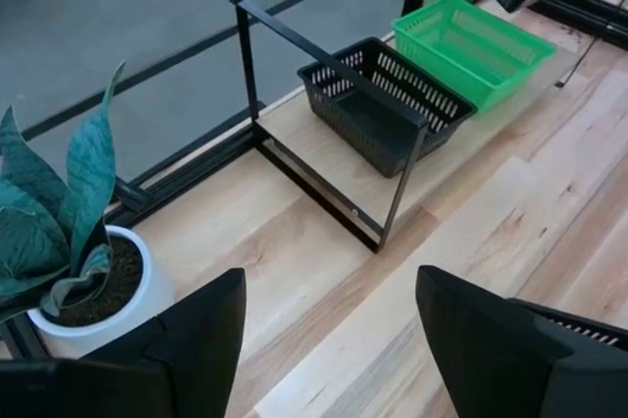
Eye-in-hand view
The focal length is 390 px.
Suppose the potted plant was the goal and the gripper had been traveling to the right as the camera sees it. Has it stopped short or overshot?
Answer: overshot
Splitting the image down the middle and listing items per half, on which half's list, right or left, does the potted plant not appear?
Answer: right
To bring the white pot seen at (x=153, y=296) to the middle of the view, should the viewport pan left or right?
Answer: left
